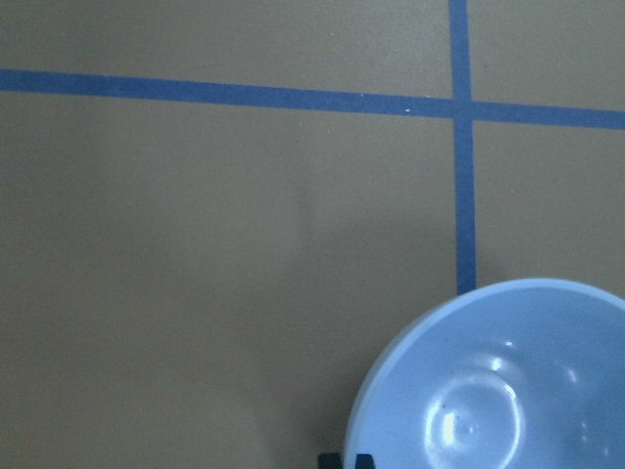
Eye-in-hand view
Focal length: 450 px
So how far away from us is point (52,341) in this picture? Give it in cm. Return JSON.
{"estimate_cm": 19.2}
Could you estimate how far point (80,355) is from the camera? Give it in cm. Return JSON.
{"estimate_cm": 19.3}
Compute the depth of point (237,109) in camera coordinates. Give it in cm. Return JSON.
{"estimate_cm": 21.2}
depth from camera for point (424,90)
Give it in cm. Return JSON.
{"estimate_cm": 22.5}
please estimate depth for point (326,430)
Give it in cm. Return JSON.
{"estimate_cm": 20.4}
